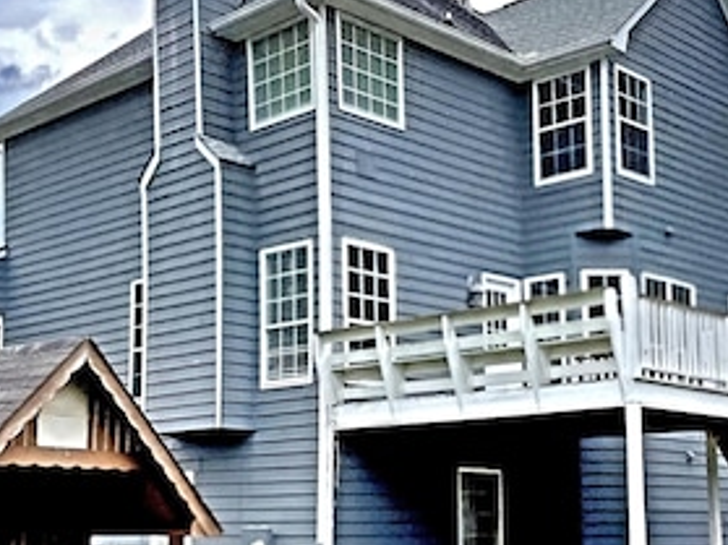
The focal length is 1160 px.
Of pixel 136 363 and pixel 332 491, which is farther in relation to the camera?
pixel 136 363

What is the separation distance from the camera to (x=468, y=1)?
20.5 meters

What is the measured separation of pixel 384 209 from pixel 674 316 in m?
4.10

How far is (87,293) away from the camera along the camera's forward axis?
648 inches

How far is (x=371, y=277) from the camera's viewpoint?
46.7 feet

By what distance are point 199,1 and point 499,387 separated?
663 centimetres

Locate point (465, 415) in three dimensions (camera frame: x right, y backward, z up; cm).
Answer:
(104, -1193, -148)

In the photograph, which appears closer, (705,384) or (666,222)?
(705,384)

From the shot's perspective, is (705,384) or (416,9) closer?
(705,384)

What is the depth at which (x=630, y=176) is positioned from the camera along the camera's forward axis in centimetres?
1625

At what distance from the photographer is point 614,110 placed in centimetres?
1609

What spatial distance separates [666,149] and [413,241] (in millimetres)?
4586

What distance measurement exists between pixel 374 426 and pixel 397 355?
859 mm

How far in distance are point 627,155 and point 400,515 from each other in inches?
237

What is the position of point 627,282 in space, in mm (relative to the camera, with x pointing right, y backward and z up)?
(2488, -11250, -117)

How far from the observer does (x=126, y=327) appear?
15.7 metres

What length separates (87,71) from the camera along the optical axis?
18.0m

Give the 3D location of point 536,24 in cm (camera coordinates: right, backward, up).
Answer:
(255, -1811, 366)

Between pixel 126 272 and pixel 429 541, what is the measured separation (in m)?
5.57

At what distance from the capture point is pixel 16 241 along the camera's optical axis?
17847mm

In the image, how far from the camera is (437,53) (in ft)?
51.4
